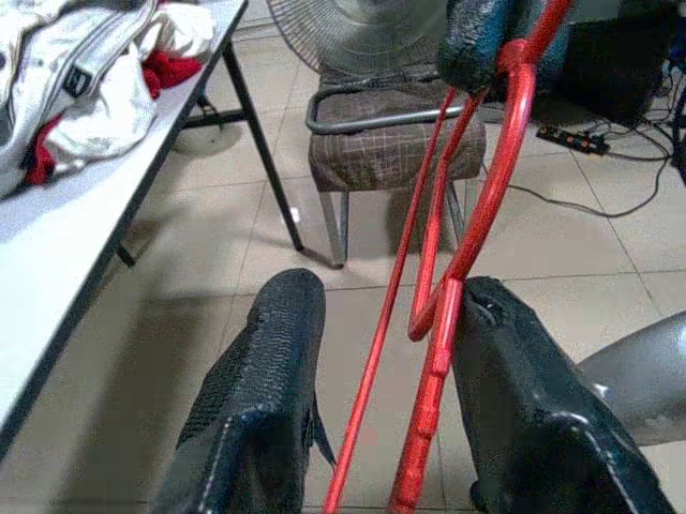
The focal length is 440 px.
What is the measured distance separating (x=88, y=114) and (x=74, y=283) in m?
0.261

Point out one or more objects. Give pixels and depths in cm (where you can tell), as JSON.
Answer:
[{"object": "chair", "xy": [386, 138], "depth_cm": 98.1}, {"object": "hanger", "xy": [500, 160]}]

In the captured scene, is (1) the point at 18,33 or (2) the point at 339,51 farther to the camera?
(2) the point at 339,51

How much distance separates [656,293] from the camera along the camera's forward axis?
1.097m

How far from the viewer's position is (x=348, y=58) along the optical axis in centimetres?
97.6

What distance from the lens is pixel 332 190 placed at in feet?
3.474

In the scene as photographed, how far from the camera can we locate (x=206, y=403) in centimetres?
6.2

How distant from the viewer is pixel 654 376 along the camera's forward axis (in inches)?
14.24

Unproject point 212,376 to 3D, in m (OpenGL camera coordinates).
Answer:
(-0.020, -0.018, -0.067)

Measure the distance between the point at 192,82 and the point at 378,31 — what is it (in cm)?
47.8

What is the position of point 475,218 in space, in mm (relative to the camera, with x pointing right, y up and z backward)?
(25, 8, -83)

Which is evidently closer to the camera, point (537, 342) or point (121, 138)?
point (537, 342)

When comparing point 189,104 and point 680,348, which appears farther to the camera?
point 189,104

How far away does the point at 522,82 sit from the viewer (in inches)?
3.22

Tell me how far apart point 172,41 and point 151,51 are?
0.058m

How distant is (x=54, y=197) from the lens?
1.587 feet

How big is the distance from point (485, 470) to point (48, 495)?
3.898ft

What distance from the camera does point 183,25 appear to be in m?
0.666
